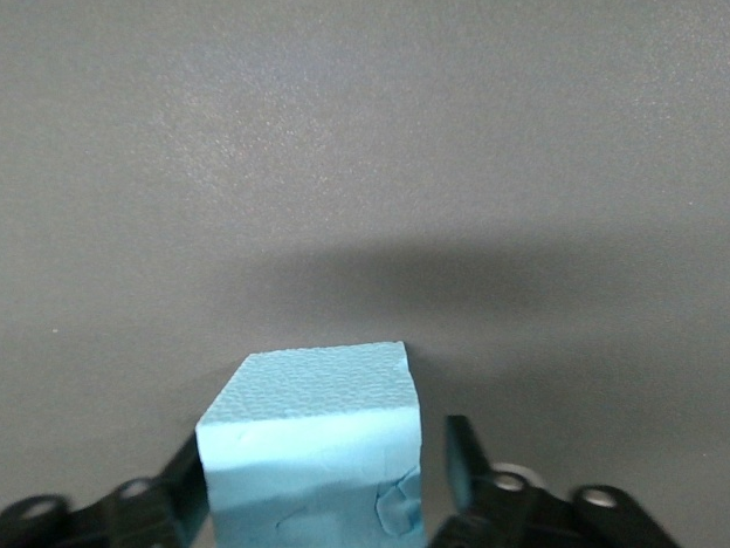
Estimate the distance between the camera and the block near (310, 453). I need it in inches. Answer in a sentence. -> The scene depth at the block near (310, 453) is 4.4 inches.
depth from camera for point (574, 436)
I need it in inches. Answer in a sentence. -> From the viewpoint of this photo, point (574, 436) is 6.9 inches away.
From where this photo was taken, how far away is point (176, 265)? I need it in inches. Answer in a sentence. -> The camera is separated from point (176, 265) by 6.6 inches.
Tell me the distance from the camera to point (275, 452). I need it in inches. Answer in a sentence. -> From the look of it, point (275, 452) is 4.4 inches from the camera.
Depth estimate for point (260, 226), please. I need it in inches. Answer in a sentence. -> The distance between the camera and point (260, 226) comes out to 6.5 inches.
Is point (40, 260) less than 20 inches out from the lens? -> yes
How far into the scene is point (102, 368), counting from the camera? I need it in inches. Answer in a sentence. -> The camera is separated from point (102, 368) by 6.8 inches.
